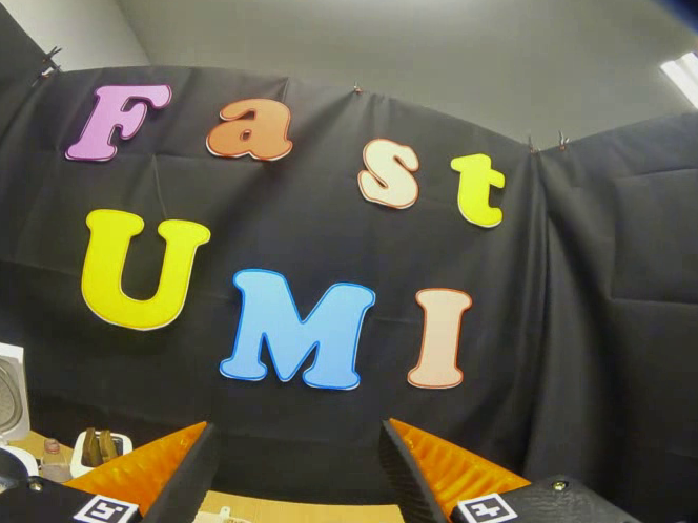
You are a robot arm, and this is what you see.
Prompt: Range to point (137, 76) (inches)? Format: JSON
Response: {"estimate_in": 28.7}

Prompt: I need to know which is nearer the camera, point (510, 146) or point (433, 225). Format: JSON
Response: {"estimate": "point (433, 225)"}

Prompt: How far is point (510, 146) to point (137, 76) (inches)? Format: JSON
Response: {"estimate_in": 51.3}

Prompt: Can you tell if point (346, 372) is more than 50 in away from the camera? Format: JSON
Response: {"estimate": false}

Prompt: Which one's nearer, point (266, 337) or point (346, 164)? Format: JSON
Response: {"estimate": "point (266, 337)"}

